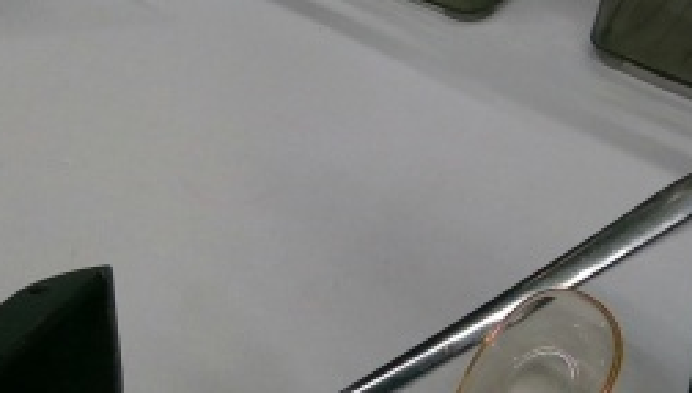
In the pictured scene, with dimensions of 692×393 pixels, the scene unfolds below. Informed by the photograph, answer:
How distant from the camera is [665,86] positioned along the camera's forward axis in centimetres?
18.4

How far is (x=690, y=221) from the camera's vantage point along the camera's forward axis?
151 mm

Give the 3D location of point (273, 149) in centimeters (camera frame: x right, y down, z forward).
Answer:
(-2.2, -1.4, 18.6)

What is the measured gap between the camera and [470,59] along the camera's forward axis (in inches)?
8.00

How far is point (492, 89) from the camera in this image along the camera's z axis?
0.631 ft

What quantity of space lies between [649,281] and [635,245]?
0.41 inches

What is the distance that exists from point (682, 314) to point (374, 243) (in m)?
0.07

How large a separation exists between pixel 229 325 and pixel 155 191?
0.183 feet

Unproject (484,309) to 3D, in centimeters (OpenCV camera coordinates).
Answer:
(3.3, 2.7, 14.0)

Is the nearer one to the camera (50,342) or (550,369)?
(50,342)

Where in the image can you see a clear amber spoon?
[531, 388]

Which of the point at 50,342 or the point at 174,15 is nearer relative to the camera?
the point at 50,342

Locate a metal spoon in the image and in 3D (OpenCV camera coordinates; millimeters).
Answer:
(421, 355), at (17, 36, 134)

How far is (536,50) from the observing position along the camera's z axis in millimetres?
202

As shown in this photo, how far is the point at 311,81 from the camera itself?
20.5 cm

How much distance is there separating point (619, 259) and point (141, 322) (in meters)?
0.12

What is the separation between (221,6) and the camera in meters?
0.24

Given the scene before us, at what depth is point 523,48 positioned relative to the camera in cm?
20.4

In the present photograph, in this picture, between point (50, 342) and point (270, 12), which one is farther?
point (270, 12)
